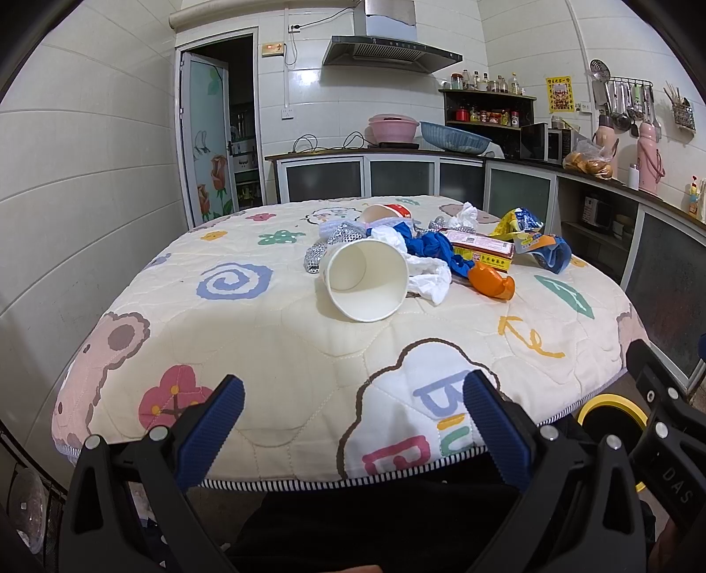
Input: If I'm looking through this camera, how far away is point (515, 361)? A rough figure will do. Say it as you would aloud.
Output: One hundred ninety-nine millimetres.
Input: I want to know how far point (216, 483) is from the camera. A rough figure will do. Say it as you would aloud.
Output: One hundred thirty-eight millimetres.
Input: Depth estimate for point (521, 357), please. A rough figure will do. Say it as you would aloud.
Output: Two hundred two millimetres.
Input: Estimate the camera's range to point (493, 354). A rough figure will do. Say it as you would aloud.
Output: Two hundred three millimetres.
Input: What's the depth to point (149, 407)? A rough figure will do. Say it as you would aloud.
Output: One hundred sixty-one millimetres.
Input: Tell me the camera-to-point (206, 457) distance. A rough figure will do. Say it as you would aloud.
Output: Sixty-eight millimetres.
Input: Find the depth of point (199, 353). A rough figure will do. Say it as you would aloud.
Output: Two hundred eight millimetres.
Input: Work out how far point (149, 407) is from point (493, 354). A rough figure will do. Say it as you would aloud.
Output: Two hundred eighty-nine millimetres.
